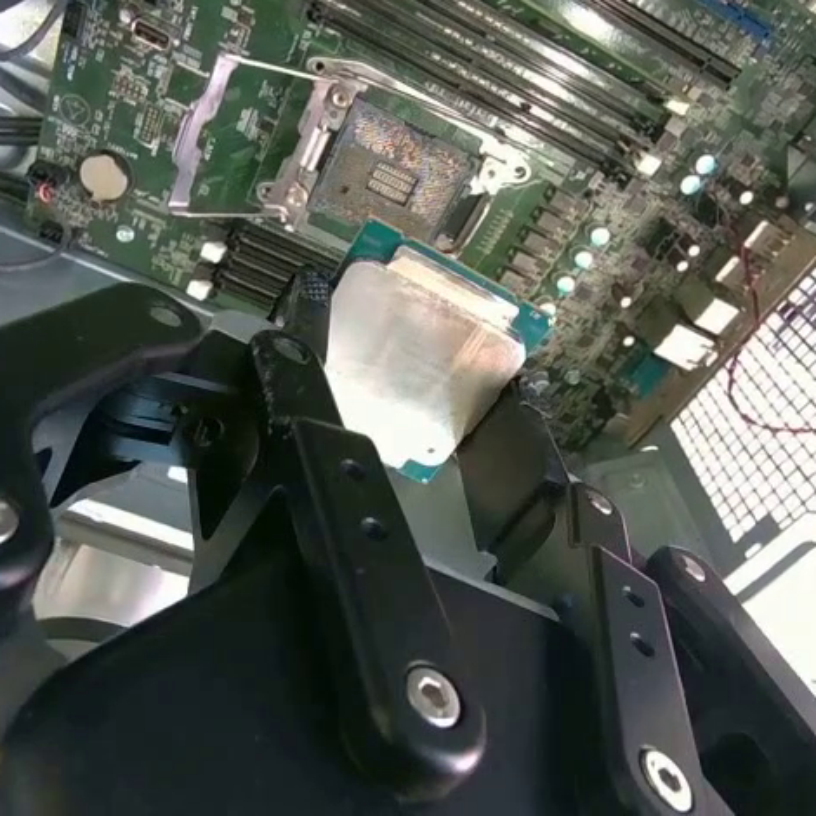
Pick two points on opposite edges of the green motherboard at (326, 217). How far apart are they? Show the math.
Actual size ≈ 33.4 cm
Edge pixels: (32, 217), (794, 217)
Size in pixels = 794 − 32 = 762 px
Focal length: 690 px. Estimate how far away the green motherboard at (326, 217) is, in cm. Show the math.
Distance from the camera = focal length × actual size ÷ size in pixels = 690 × 33.4 ÷ 762 = 30.2 cm
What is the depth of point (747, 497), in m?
0.267
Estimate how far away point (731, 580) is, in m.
0.245
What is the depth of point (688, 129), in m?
0.280
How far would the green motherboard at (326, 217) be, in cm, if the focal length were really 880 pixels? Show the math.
Distance from the camera = focal length × actual size ÷ size in pixels = 880 × 33.4 ÷ 762 = 38.6 cm
